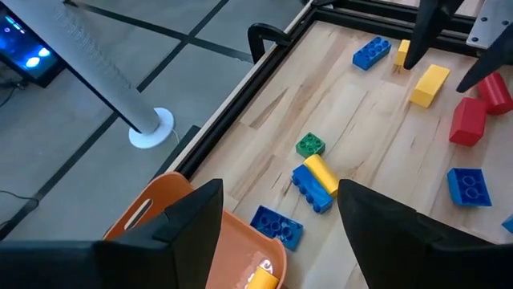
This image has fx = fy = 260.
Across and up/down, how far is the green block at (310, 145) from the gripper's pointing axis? right by 66 mm, down by 76 mm
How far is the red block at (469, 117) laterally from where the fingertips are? right by 279 mm
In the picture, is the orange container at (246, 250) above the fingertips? no
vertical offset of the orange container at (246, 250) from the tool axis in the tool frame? down by 193 mm
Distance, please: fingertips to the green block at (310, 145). 290 mm
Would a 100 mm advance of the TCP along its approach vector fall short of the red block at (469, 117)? yes
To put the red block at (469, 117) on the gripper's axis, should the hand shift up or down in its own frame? down
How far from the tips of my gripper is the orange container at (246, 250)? 268 mm
